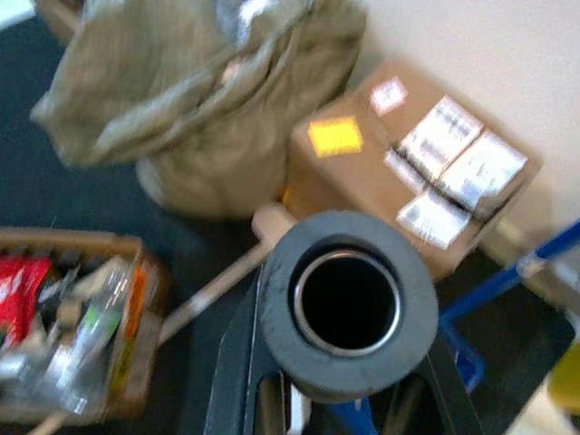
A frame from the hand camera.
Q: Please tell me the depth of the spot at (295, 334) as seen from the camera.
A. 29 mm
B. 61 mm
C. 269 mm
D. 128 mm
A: B
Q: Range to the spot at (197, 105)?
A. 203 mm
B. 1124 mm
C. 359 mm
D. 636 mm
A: D
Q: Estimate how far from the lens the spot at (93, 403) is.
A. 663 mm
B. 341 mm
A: A
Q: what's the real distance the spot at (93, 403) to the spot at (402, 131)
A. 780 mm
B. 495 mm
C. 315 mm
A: A
